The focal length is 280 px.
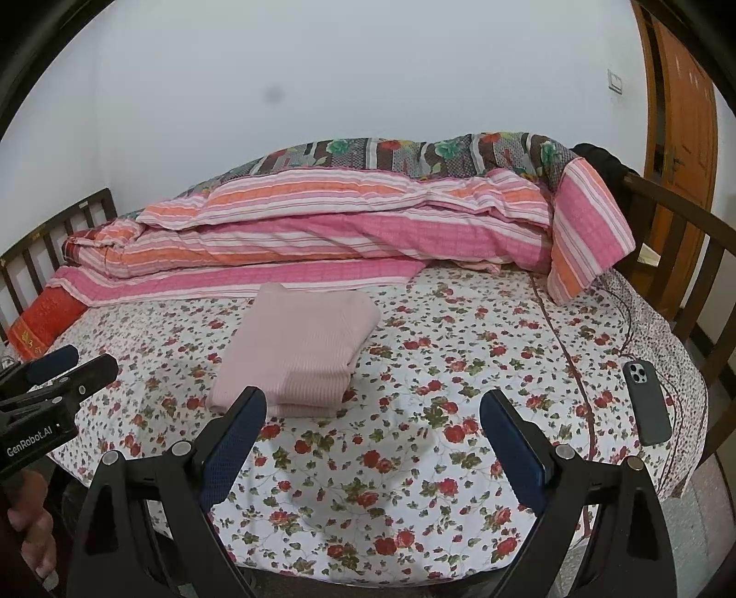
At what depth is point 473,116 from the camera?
1.974 feet

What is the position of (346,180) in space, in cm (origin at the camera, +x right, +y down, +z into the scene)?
(-6.2, -29.4, 58.0)

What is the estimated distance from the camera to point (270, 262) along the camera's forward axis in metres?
0.638

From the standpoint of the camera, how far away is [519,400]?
305mm

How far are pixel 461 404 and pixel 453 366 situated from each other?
0.201 ft

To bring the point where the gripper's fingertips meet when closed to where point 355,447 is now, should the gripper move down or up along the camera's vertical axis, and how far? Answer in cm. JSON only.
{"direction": "down", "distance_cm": 10.6}

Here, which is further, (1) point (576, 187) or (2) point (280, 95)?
(2) point (280, 95)

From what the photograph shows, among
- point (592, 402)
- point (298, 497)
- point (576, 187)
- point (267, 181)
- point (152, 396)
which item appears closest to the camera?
point (298, 497)

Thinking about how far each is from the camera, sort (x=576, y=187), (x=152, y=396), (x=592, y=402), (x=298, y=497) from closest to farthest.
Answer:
(x=298, y=497)
(x=592, y=402)
(x=152, y=396)
(x=576, y=187)

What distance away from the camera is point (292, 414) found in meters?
0.303

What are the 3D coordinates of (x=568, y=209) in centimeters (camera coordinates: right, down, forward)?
(38.4, -20.6, 43.7)

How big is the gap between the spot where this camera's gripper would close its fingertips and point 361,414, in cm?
19.7

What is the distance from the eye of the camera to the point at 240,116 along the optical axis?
649mm

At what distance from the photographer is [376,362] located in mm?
384

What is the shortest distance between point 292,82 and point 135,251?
666mm

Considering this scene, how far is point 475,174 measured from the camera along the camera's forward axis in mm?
590

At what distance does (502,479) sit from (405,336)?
252 millimetres

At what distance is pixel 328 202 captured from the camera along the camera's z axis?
21.58 inches

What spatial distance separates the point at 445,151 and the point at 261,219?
0.467 meters

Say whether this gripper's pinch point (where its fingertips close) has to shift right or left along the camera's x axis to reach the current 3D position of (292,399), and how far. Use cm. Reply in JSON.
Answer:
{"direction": "left", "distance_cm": 9.0}

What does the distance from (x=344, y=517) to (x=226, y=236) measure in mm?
602

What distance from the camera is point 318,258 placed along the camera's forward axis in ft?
2.016

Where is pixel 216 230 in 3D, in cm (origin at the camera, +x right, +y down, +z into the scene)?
(-37.2, -19.5, 57.7)

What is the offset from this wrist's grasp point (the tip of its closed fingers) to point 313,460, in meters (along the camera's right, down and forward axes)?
(-0.065, 0.119, 0.139)

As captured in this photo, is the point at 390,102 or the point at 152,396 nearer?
the point at 152,396

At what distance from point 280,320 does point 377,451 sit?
24.7 centimetres

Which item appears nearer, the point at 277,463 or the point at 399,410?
the point at 277,463
